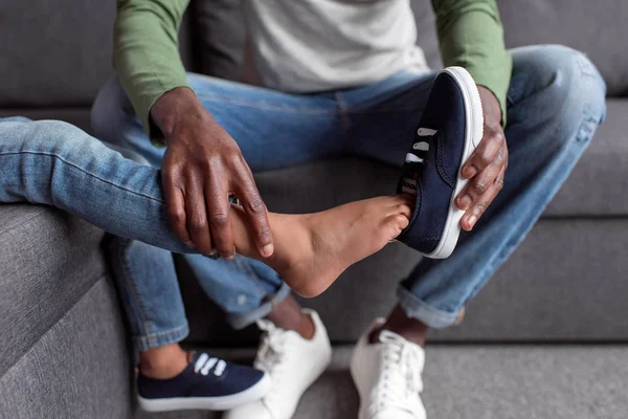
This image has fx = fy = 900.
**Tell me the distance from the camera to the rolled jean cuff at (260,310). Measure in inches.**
It's 49.5 in away.

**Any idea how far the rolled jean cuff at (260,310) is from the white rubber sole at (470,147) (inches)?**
They're about 16.7 in apart.

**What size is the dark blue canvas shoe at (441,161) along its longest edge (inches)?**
It's 8.4 in long.

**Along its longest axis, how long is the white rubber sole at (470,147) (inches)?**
My estimate is 7.9 in.

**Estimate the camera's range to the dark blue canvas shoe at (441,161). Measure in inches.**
I'd say 39.1 in.

